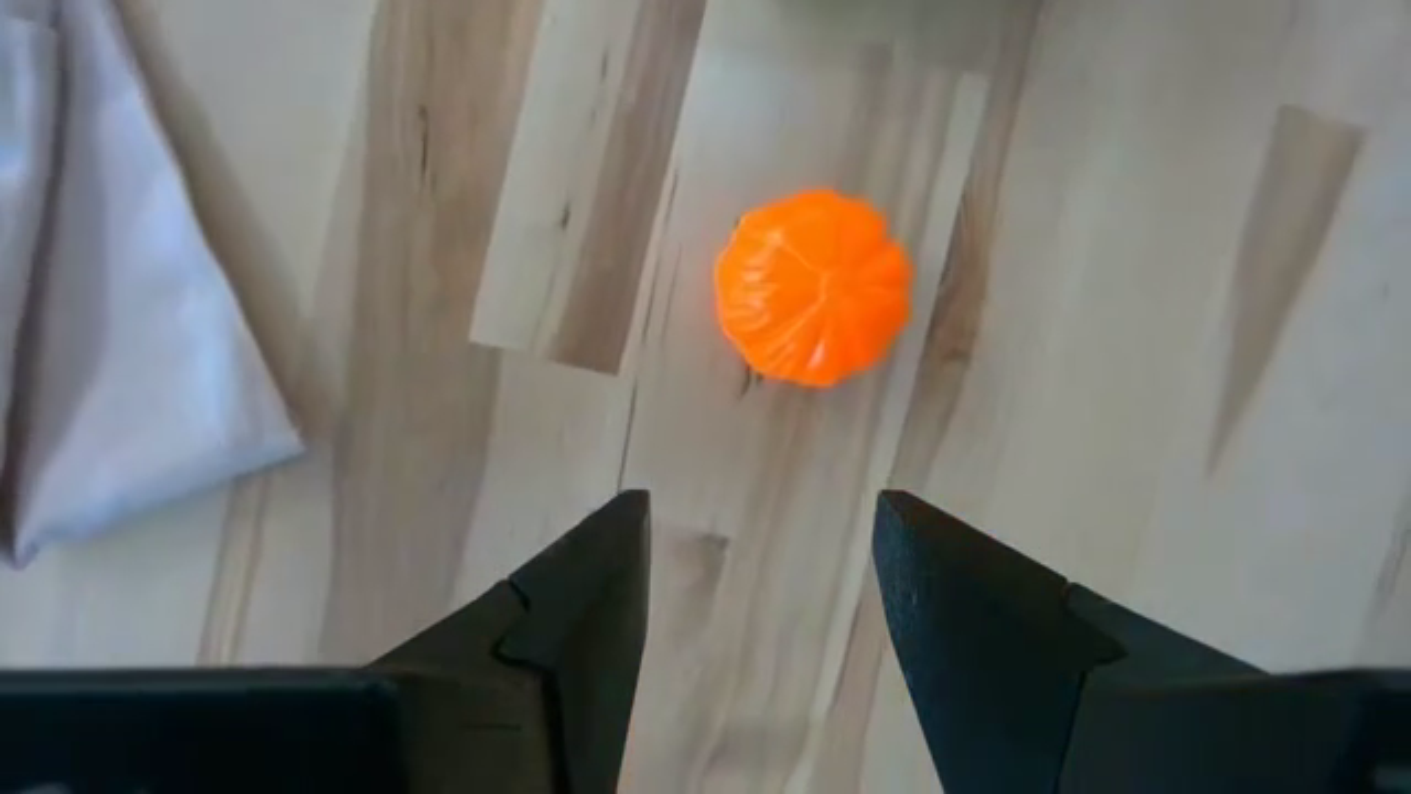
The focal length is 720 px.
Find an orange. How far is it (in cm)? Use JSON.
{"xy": [810, 267], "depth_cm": 18.1}
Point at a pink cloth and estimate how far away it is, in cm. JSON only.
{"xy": [148, 406], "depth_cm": 19.1}
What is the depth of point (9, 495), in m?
0.186
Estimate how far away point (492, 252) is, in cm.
20.3
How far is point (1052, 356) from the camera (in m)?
0.222
